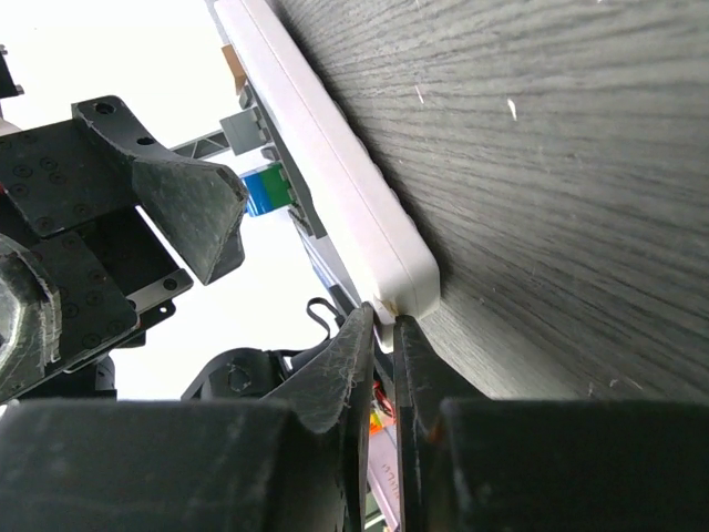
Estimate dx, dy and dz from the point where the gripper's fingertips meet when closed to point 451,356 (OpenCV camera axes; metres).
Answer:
(0.028, 0.017, 0.030)

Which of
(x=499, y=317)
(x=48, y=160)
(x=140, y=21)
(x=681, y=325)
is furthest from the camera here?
(x=140, y=21)

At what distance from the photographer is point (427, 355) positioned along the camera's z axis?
103 mm

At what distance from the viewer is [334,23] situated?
0.454 ft

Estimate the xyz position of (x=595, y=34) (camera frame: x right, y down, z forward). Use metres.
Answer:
(0.027, -0.026, 0.052)

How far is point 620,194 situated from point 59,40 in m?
0.626

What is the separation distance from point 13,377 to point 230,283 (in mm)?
520

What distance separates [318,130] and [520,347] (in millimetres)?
94

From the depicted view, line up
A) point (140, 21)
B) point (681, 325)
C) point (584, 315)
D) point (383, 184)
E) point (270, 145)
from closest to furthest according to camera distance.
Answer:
point (681, 325) → point (584, 315) → point (383, 184) → point (270, 145) → point (140, 21)

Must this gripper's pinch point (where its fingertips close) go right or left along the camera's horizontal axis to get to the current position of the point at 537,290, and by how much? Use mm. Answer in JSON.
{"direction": "right", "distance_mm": 27}

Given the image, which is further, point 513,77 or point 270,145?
point 270,145

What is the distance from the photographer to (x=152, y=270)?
9.04 inches

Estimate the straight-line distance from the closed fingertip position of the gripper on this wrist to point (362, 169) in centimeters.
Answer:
4.8

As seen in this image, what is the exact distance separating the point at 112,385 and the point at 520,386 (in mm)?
307

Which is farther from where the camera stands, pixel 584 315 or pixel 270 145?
pixel 270 145

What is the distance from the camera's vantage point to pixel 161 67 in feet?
1.843

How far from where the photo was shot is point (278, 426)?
34 mm

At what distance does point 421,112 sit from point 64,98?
57.0 centimetres

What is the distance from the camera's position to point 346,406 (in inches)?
2.96

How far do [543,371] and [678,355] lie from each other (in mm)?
46

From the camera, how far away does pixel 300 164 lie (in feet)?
0.545

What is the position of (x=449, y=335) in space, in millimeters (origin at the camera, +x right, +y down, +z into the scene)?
(34, 25, 168)

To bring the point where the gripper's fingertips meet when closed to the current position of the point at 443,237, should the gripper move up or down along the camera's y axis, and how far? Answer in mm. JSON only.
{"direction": "up", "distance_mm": 25}

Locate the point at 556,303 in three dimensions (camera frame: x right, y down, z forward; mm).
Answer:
(38, 7, 86)

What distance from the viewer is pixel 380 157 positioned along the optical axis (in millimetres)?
152

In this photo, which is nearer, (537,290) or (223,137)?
(537,290)

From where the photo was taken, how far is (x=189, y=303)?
66.6 centimetres
